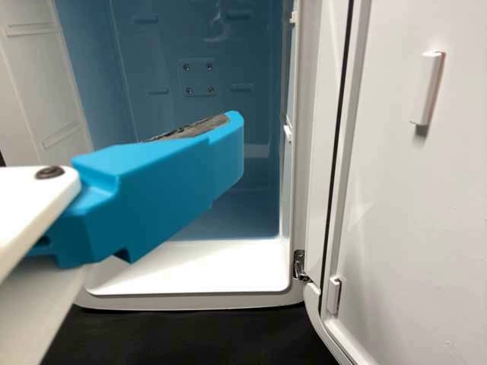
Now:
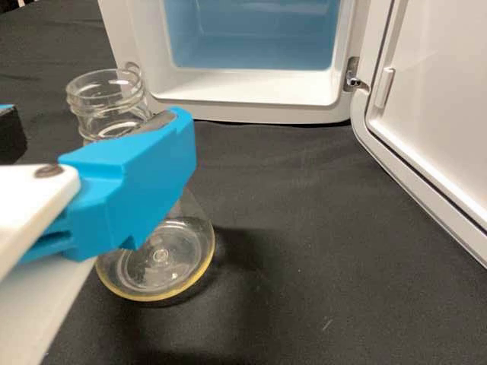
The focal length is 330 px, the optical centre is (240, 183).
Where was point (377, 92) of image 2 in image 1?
[327, 299]
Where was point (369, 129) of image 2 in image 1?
[326, 329]
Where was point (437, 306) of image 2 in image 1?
out of view
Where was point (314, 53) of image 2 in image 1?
[260, 212]
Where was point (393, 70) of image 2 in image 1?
[339, 281]
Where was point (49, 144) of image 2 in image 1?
out of view
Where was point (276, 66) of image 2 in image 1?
[223, 233]
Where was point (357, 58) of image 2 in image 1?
[302, 251]
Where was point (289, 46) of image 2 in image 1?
[235, 202]
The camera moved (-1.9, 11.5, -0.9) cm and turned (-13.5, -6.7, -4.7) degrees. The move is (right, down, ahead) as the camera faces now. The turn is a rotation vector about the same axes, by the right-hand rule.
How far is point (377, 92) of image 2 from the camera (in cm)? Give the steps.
Match in image 1: (327, 299)
Lens distortion: small
Corrected for the turn = (327, 299) rotated by (13.5, 6.7, 4.7) degrees = (357, 228)
Shift in y = 228 − 92 = 136 px
Pixels from centre = 228 − 183 = 45 px
Depth = (focal length × move down − pixels from centre × move ahead) ÷ shift = (330 × 11.5 − 45 × (-0.9)) ÷ 136 = (3795 − (-40.5)) ÷ 136 = 3835.5 ÷ 136 = 28.2 cm
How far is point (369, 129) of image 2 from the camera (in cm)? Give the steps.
Match in image 1: (326, 329)
Lens distortion: small
Corrected for the turn = (326, 329) rotated by (13.5, 6.7, 4.7) degrees = (352, 254)
Shift in y = 254 − 129 = 125 px
Pixels from centre = 254 − 183 = 71 px
Depth = (focal length × move down − pixels from centre × move ahead) ÷ shift = (330 × 11.5 − 71 × (-0.9)) ÷ 125 = (3795 − (-63.9)) ÷ 125 = 3858.9 ÷ 125 = 30.9 cm
